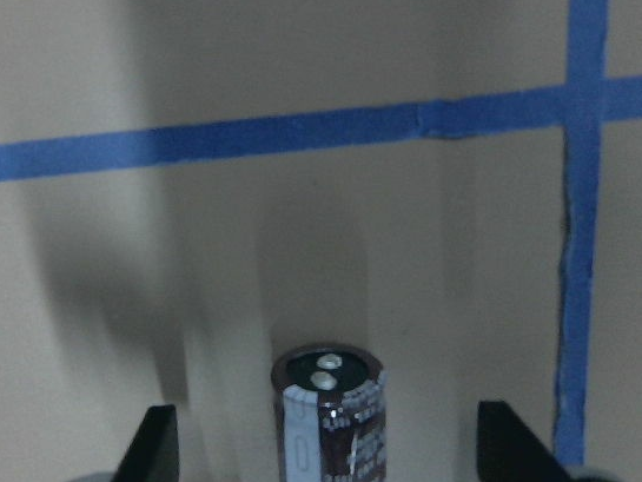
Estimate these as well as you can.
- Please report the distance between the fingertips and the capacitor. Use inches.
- Approx. 1.1 in.
